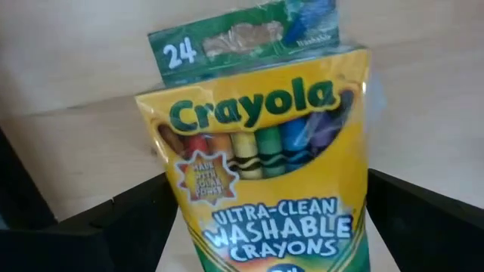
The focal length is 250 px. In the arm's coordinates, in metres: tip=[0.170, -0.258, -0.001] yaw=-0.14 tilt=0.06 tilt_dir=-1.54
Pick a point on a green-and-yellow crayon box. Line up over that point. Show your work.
Green-and-yellow crayon box: pixel (265, 174)
Where the gripper would land: (266, 181)
Error right in the picture ~ -0.004 m
Error up in the picture ~ 0.018 m
Picture right, in the arm's axes = (cos(yaw), sin(yaw)) = (cos(-0.14), sin(-0.14)) = (0.990, -0.140)
Picture up, in the arm's axes = (-sin(yaw), cos(yaw)) = (0.140, 0.990)
Move = error right * picture right + error up * picture up = -0.004 * (0.990, -0.140) + 0.018 * (0.140, 0.990) = (-0.001, 0.018) m
Goal = tip + move = (0.170, -0.258) + (-0.001, 0.018) = (0.169, -0.240) m
Distance to move = sqrt((-0.001)**2 + 0.018**2) = 0.018 m
Already lined up (within 0.02 m)? 0.018 < 0.02, so yes
